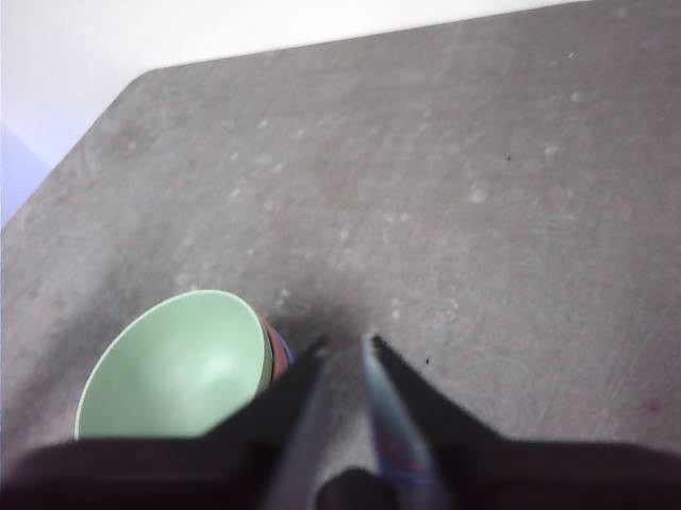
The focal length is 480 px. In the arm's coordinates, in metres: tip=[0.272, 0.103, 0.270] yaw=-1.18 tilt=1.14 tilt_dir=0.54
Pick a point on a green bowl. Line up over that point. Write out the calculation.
Green bowl: pixel (193, 360)
Spot straight below the gripper: below the picture
Offset right in the picture ~ -0.198 m
Offset up in the picture ~ 0.136 m
Picture right, in the arm's axes = (cos(yaw), sin(yaw)) = (cos(-1.18), sin(-1.18)) = (0.381, -0.925)
Picture up, in the arm's axes = (-sin(yaw), cos(yaw)) = (0.925, 0.381)
Move = offset right * picture right + offset up * picture up = -0.198 * (0.381, -0.925) + 0.136 * (0.925, 0.381) = (0.050, 0.235) m
New position = tip + move = (0.272, 0.103) + (0.050, 0.235) = (0.322, 0.338) m
Distance to move = sqrt(0.050**2 + 0.235**2) = 0.240 m
Lined up already (within 0.02 m)? 0.240 >= 0.02, so no
